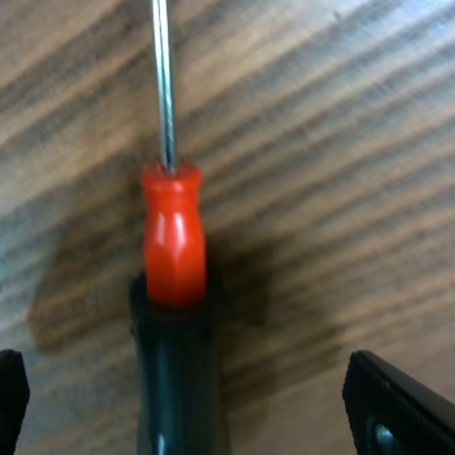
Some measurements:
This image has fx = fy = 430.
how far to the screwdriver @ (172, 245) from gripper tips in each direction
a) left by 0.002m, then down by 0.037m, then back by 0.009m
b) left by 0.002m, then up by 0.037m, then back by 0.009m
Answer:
b
